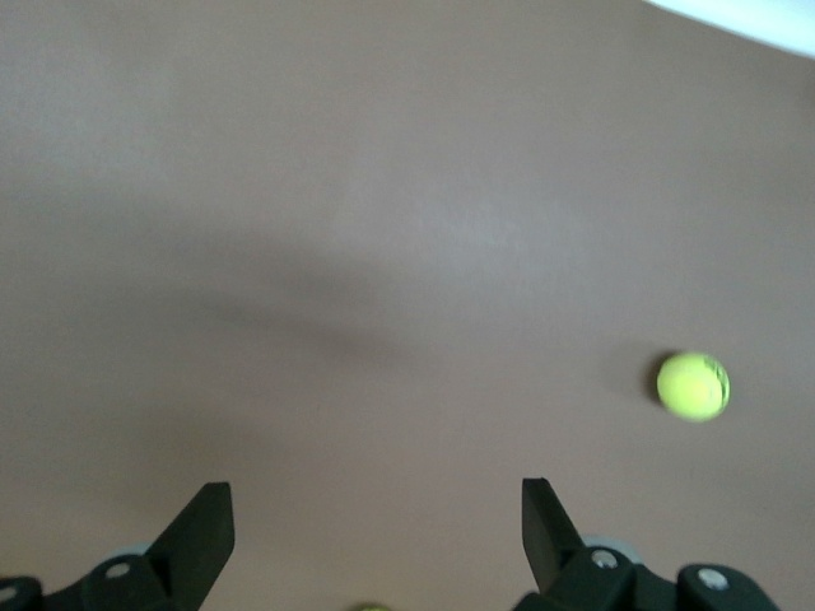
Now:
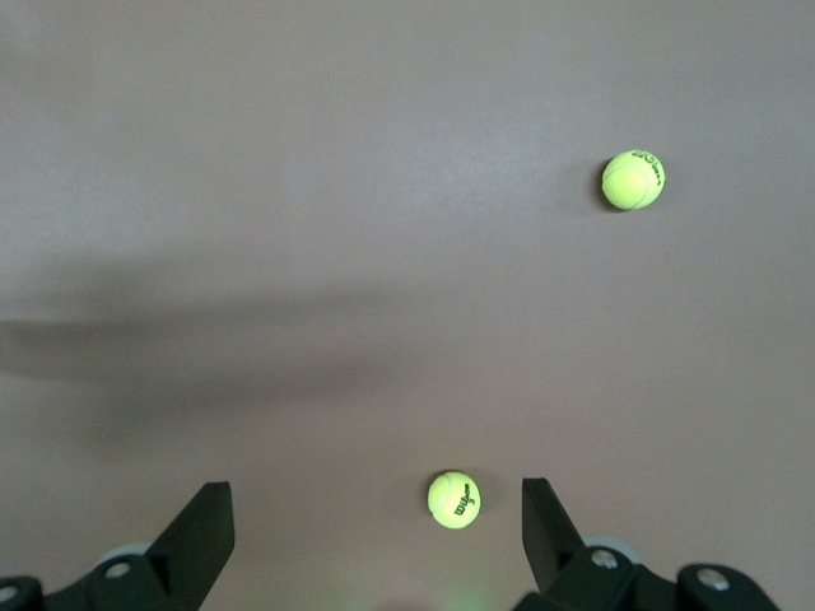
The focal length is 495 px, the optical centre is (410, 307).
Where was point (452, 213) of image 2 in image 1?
[491, 340]
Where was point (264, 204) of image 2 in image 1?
[295, 250]
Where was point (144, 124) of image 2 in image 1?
[200, 113]
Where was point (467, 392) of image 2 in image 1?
[430, 531]
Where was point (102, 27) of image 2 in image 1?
out of view
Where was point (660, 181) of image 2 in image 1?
[722, 403]
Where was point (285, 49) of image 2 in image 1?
[387, 100]
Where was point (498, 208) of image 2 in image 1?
[541, 354]
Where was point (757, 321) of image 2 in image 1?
[756, 571]
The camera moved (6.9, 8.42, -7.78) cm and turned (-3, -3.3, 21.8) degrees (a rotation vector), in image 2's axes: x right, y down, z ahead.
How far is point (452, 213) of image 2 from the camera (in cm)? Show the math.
Match in image 1: (491, 340)
Lens distortion: small
Without the rotation = (491, 340) rotated by (3, 3.3, -21.8) degrees = (522, 277)
Shift in x = 522 - 452 = 70 px
Pixels from centre = 522 - 410 = 112 px
Depth = (focal length * move right - pixels from centre * move ahead) / shift = (495 * 6.9 - 112 * (-7.78)) / 70 = (3415.5 - (-871.36)) / 70 = 4286.86 / 70 = 61.2 cm
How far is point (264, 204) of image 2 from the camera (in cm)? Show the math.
Match in image 1: (295, 250)
Lens distortion: small
Without the rotation = (295, 250) rotated by (3, 3.3, -21.8) degrees = (306, 266)
Shift in y = 266 - 204 = 62 px
Pixels from centre = 266 - 307 = -41 px
Depth = (focal length * move down - pixels from centre * move ahead) / shift = (495 * 8.42 - (-41) * (-7.78)) / 62 = (4167.9 - 318.98) / 62 = 3848.92 / 62 = 62.1 cm
